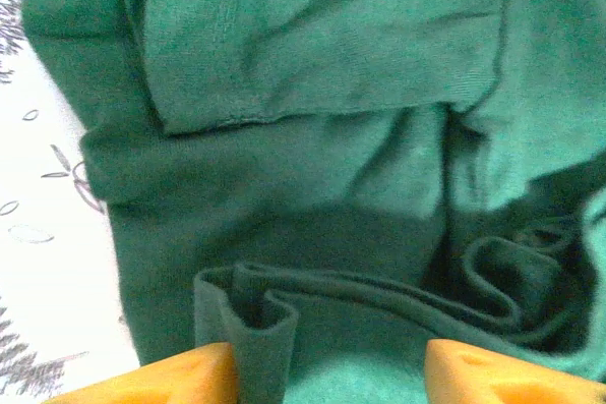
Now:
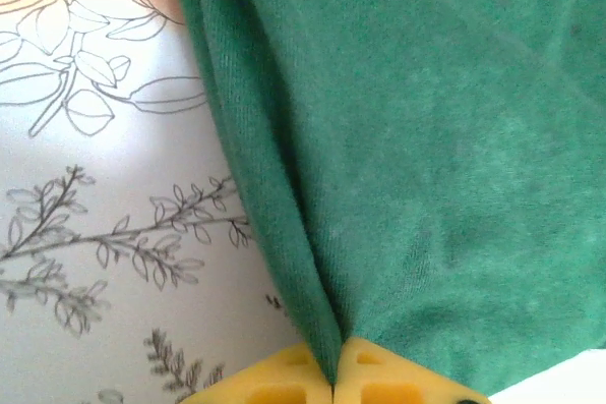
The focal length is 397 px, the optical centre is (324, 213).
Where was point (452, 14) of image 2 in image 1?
out of view
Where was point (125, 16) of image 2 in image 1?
out of view
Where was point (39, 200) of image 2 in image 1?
out of view
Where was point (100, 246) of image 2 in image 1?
out of view
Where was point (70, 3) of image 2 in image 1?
out of view
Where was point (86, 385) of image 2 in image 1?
out of view
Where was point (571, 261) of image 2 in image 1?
out of view
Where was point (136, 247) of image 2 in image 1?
out of view
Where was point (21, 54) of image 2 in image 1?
out of view
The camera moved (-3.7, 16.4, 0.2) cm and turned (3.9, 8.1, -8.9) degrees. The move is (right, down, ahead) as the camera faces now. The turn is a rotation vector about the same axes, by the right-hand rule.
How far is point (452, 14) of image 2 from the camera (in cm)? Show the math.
Match in image 1: out of view, so can't triangulate
Depth by eye ≈ 11.9 cm
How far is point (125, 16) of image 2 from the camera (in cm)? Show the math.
Match in image 1: out of view, so can't triangulate
Depth by eye ≈ 8.9 cm
